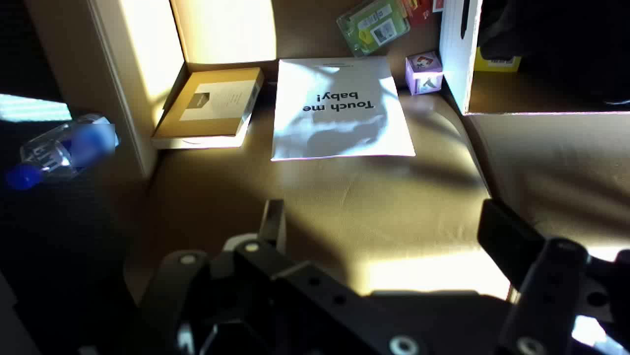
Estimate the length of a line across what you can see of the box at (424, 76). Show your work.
Real size ≈ 8.3 cm
Opposite edges: (420, 54), (427, 92)
Apparent size = √((427 - 420)² + (92 - 54)²) = 39 px
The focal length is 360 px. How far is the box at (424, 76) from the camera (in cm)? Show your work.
Distance from the camera = focal length · real size / apparent size = 360 · 8.3 / 39 = 76.6 cm
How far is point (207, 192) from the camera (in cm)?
59.8
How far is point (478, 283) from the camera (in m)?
0.507
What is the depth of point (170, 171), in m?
0.643
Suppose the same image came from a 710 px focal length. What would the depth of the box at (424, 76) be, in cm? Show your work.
Distance from the camera = focal length · real size / apparent size = 710 · 8.3 / 39 = 151.1 cm
